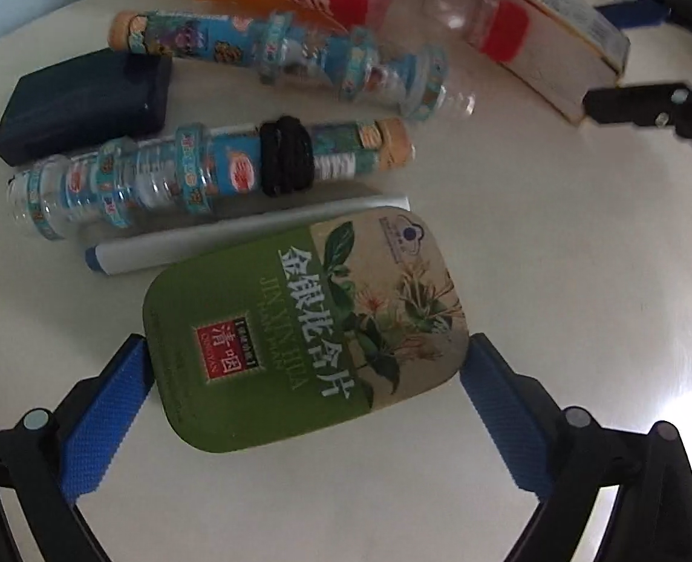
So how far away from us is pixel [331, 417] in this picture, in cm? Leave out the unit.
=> 9.7
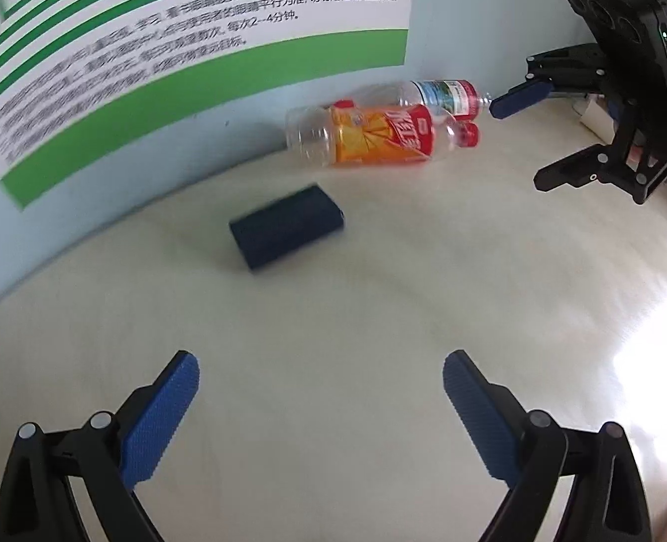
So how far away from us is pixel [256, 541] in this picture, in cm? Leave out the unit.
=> 14.1
